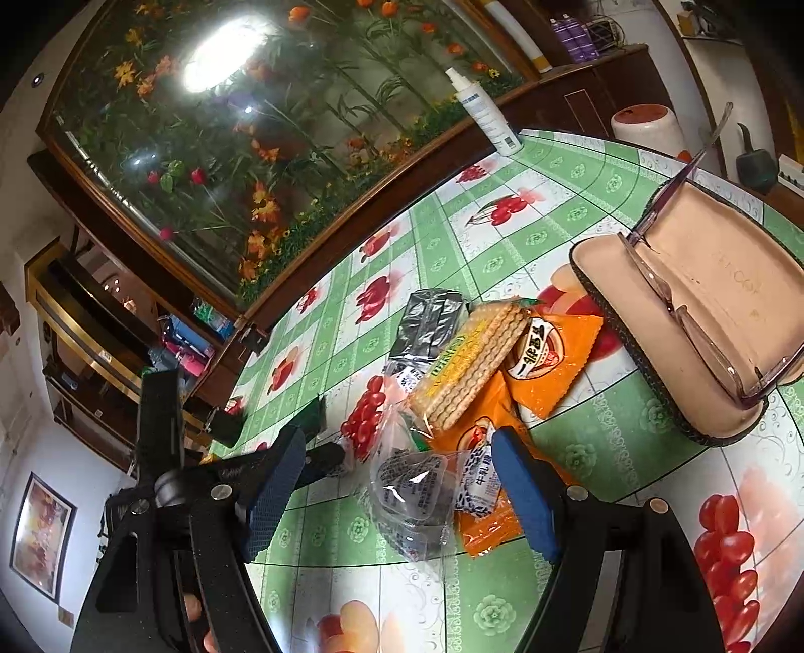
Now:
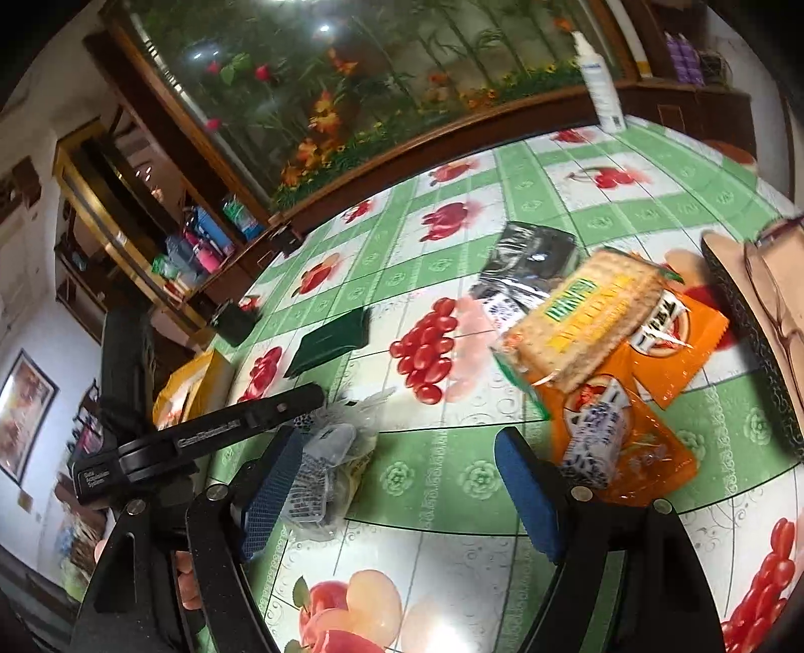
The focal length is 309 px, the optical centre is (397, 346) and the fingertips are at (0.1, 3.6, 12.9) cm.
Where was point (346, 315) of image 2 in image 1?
[308, 405]
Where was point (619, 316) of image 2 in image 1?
[475, 356]
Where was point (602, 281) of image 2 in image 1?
[470, 331]
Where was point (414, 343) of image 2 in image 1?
[357, 421]
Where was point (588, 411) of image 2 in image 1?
[470, 454]
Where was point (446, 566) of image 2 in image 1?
[400, 588]
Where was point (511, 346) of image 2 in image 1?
[408, 405]
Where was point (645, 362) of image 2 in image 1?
[524, 389]
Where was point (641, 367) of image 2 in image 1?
[521, 395]
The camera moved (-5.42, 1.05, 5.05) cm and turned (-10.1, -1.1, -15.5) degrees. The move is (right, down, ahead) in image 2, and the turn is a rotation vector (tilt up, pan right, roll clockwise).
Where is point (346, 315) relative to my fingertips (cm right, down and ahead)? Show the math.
Same point in image 1: (308, 405)
Lens distortion: too large to triangulate
Depth by eye ~ 29.6 cm
Right of the camera = (x - centre x) * depth / focal length = (346 - 397) * 29.6 / 309 = -4.9 cm
Down from the camera = (y - centre y) * depth / focal length = (315 - 346) * 29.6 / 309 = -3.0 cm
Offset = (right, down, depth) - fingertips = (-4.9, -3.0, 29.6) - (0.1, 3.6, 12.9) = (-5.0, -6.6, 16.7) cm
Between the fingers? no
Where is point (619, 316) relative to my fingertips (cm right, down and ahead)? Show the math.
Same point in image 1: (475, 356)
Lens distortion: too large to triangulate
Depth by eye ~ 11.6 cm
Right of the camera ~ 10.3 cm
Down from the camera ~ -1.4 cm
Offset = (right, down, depth) - fingertips = (10.3, -1.4, 11.6) - (0.1, 3.6, 12.9) = (10.2, -5.0, -1.3) cm
Between the fingers? no
